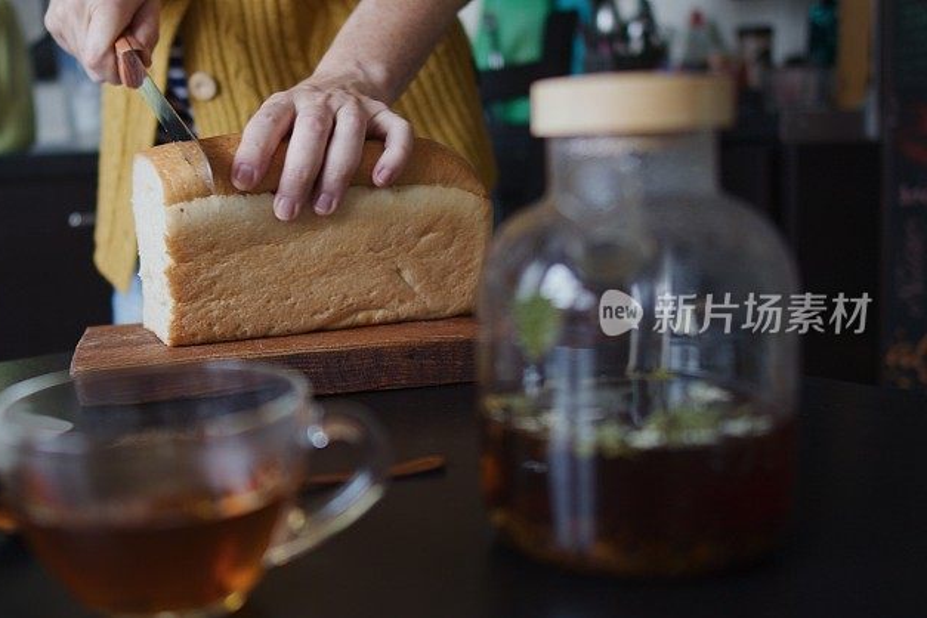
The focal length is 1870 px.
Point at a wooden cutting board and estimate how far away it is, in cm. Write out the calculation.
Position in the image: (300, 352)
Opposite edges: (73, 355), (472, 355)
Size in pixels = 472 − 73 = 399 px
True size ≈ 23.9 cm
Depth = focal length × true size / size in pixels = 1870 × 23.9 / 399 = 112.0 cm
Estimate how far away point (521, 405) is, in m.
0.831
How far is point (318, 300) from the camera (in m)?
1.210
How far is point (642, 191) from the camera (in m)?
0.820
